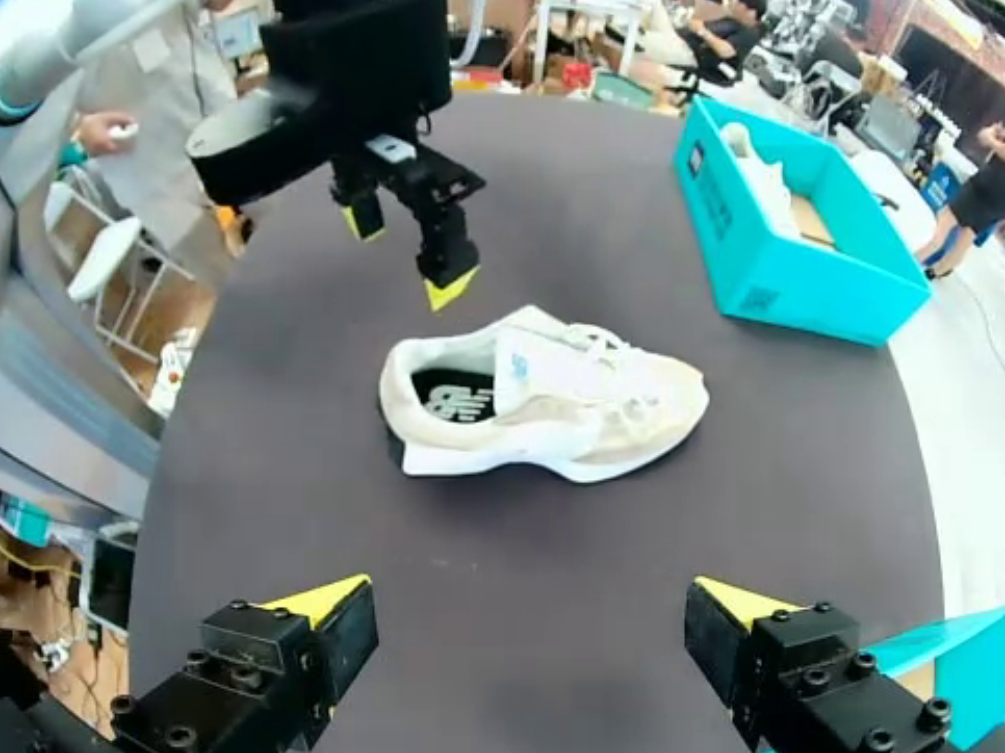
Determine whether the shoe at pixel [542, 392] is wider than 83 mm.
1: No 2: Yes
2

Need depth of the teal box at pixel [858, 290] from the camera.
1: 244 mm 2: 411 mm
2

